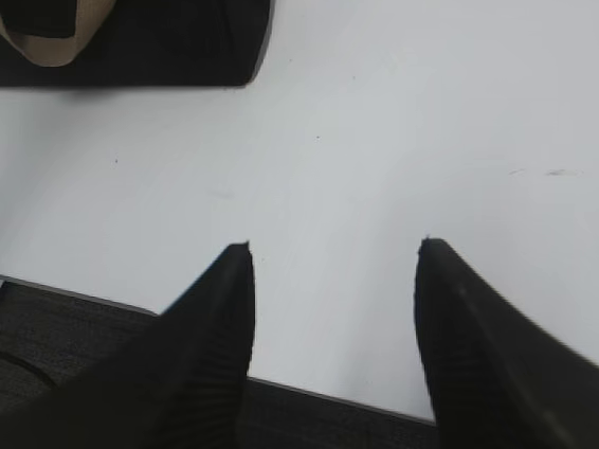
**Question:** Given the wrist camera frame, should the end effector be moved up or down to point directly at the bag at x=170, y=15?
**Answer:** Up

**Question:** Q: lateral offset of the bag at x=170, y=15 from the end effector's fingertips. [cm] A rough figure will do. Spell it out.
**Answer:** Left: eleven centimetres

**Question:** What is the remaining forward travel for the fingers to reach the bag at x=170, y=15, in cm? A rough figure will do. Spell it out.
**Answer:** Twenty-nine centimetres

